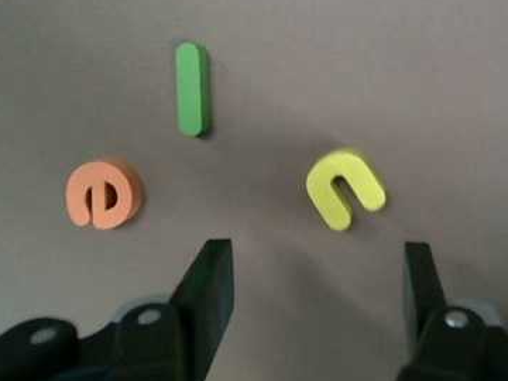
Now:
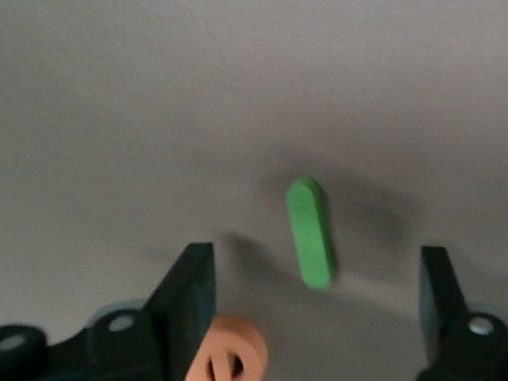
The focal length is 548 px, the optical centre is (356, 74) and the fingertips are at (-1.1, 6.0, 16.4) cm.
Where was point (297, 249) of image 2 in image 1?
[177, 99]
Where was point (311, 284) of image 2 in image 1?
[184, 132]
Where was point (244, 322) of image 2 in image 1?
[127, 164]
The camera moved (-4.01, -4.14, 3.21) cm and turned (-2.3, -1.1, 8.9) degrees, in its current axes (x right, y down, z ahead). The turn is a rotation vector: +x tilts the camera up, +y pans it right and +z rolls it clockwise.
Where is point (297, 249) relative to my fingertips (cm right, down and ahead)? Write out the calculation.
Same point in image 1: (177, 99)
Lens distortion: small
Without the rotation = (177, 99) rotated by (2.3, 1.1, -8.9) degrees = (193, 103)
Parallax in y = 103 - 249 = -146 px
Pixels from centre = 103 - 74 = 29 px
Depth = (focal length * move down - pixels from centre * move ahead) / parallax = (548 * (-4.14) - 29 * 3.21) / (-146) = (-2268.72 - 93.09) / (-146) = -2361.81 / (-146) = 16.2 cm
Right of the camera = (x - centre x) * depth / focal length = (297 - 356) * 16.2 / 548 = -1.7 cm
Down from the camera = (y - centre y) * depth / focal length = (249 - 74) * 16.2 / 548 = 5.2 cm
Offset = (right, down, depth) - fingertips = (-1.7, 5.2, 16.2) - (-1.1, 6.0, 16.4) = (-0.6, -0.8, -0.2) cm
Between the fingers? yes
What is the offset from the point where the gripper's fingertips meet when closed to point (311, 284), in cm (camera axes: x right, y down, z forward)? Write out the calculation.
Same point in image 1: (184, 132)
Lens distortion: small
Without the rotation = (184, 132) rotated by (2.3, 1.1, -8.9) degrees = (205, 134)
Parallax in y = 134 - 284 = -150 px
Pixels from centre = 134 - 74 = 60 px
Depth = (focal length * move down - pixels from centre * move ahead) / parallax = (548 * (-4.14) - 60 * 3.21) / (-150) = (-2268.72 - 192.6) / (-150) = -2461.32 / (-150) = 16.4 cm
Right of the camera = (x - centre x) * depth / focal length = (311 - 356) * 16.4 / 548 = -1.3 cm
Down from the camera = (y - centre y) * depth / focal length = (284 - 74) * 16.4 / 548 = 6.3 cm
Offset = (right, down, depth) - fingertips = (-1.3, 6.3, 16.4) - (-1.1, 6.0, 16.4) = (-0.2, 0.3, 0.0) cm
Between the fingers? yes
